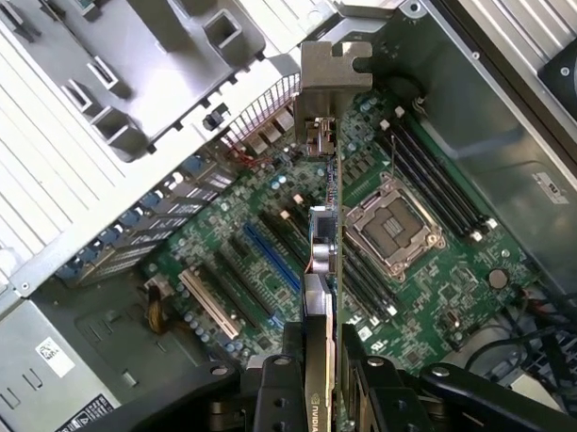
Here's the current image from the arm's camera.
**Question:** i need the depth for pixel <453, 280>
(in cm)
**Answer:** 38.6

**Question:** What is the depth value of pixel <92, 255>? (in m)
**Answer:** 0.275

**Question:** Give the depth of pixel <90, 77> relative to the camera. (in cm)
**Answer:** 40.5

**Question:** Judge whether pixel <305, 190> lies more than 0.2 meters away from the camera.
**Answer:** yes

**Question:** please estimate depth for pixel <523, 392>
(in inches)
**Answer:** 12.1

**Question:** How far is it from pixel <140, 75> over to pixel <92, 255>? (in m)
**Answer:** 0.227

